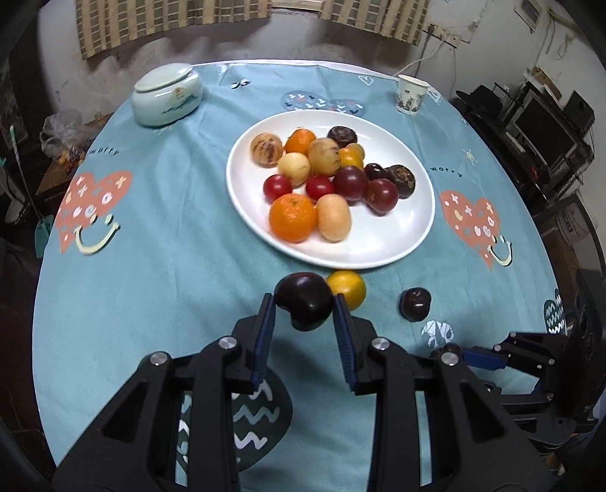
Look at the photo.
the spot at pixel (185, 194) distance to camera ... 24.7 cm
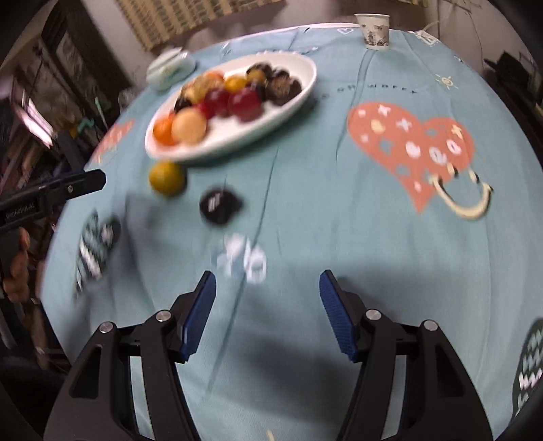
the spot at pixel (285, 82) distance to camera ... 20.0 cm
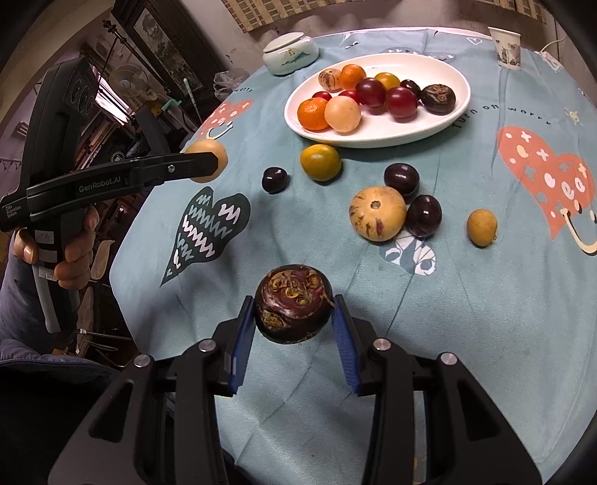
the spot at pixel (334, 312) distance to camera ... 11.1 cm
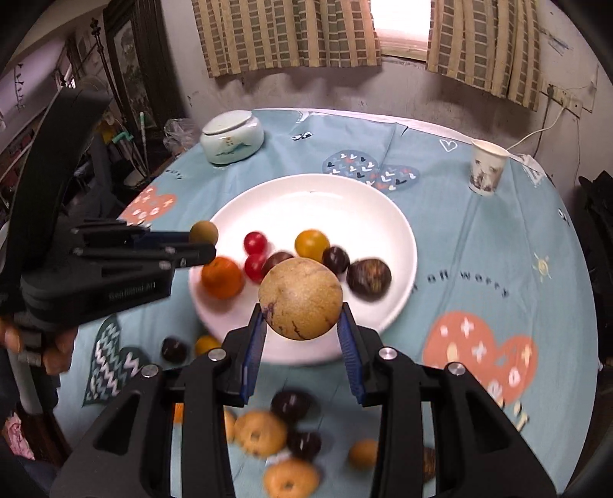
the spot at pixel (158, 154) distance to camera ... 136.1 cm
